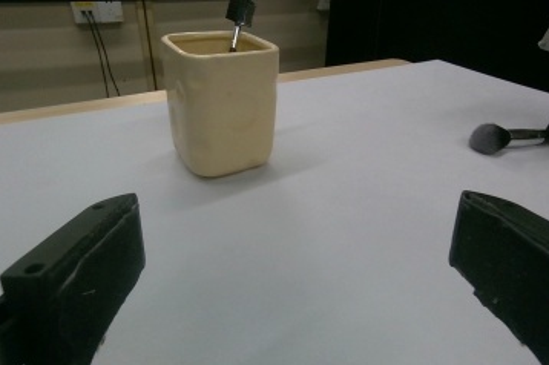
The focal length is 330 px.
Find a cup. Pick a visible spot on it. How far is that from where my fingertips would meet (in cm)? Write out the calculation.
Where the fingertips would meet: at (292, 206), depth: about 11.4 cm
Cup: at (221, 108), depth: about 26.1 cm
Ahead = object depth - fingertip depth = 26.1 - 11.4 = 14.7 cm
Right of the fingertips: about -4.3 cm
Down from the fingertips: about -6.7 cm
Straight-line distance = sqrt(ahead^2 + right^2 + down^2) = sqrt(14.7^2 + (-4.3)^2 + (-6.7)^2) = 16.7 cm
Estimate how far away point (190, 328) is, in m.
0.185
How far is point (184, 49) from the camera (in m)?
0.296
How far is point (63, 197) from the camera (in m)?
0.274
